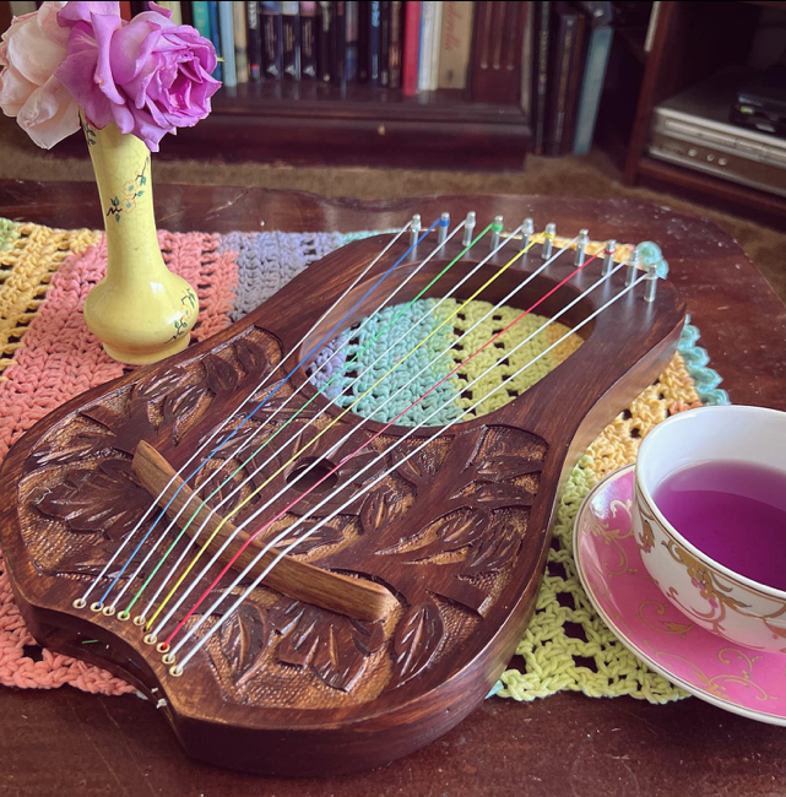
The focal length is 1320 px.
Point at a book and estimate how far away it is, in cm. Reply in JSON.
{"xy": [574, 85], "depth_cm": 180.0}
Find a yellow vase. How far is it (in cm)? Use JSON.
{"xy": [134, 260], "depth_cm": 80.9}
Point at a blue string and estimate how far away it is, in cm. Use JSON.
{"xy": [256, 410], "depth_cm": 74.9}
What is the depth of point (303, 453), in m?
0.72
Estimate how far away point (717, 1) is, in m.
1.67
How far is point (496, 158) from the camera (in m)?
1.77
